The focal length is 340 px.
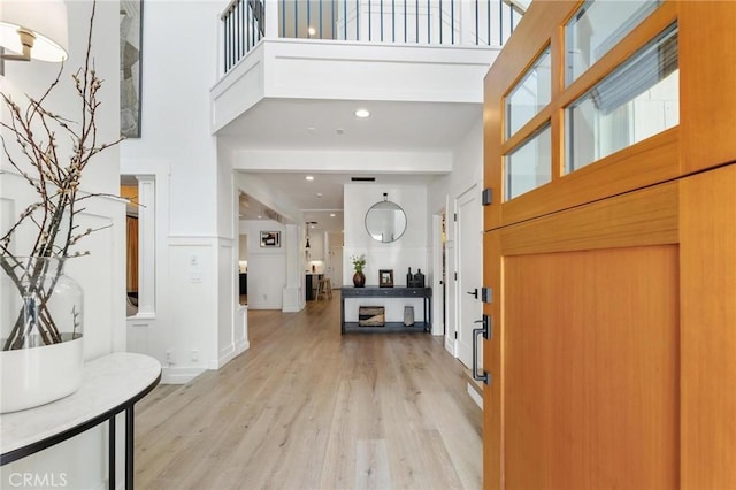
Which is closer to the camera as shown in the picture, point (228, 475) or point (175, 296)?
point (228, 475)

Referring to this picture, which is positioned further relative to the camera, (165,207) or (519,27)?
(165,207)

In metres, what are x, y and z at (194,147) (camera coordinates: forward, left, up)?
(3.82, 1.93, 1.08)

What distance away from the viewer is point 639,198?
2.21ft

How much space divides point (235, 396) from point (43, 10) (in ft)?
9.52

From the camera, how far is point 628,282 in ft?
2.36

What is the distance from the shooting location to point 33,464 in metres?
1.20

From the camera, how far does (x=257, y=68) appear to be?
301cm

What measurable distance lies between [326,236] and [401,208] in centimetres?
757

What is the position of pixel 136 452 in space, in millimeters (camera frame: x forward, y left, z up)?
(2178, 1472, -1318)

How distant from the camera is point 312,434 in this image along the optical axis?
239 cm

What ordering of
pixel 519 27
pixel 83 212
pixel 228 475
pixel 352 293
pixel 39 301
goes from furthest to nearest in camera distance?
pixel 352 293 > pixel 228 475 > pixel 83 212 > pixel 519 27 > pixel 39 301

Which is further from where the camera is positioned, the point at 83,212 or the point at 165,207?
the point at 165,207

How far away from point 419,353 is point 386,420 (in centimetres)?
192

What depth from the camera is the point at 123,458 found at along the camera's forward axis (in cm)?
165

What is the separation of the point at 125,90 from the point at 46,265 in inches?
149

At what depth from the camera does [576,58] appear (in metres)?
0.93

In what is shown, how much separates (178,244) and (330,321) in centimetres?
367

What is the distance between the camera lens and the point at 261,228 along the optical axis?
878cm

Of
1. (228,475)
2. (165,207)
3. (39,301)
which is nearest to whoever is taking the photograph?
(39,301)

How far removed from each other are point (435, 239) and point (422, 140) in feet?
6.34

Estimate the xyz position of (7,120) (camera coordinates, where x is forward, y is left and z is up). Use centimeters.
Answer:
(115, 121, 42)

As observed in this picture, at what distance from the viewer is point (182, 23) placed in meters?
3.82
